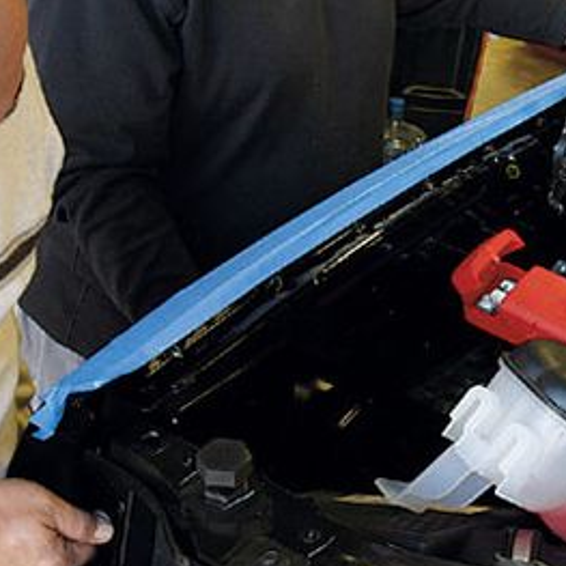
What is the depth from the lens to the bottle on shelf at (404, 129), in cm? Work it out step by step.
Opposite edges: (393, 96), (393, 160)
Physical size across the view ≈ 24.9 cm
Size in pixels = 160 − 96 = 64 px
Focal length ≈ 1140 px
Distance from the camera = focal length × physical size ÷ size in pixels = 1140 × 24.9 ÷ 64 = 443.5 cm
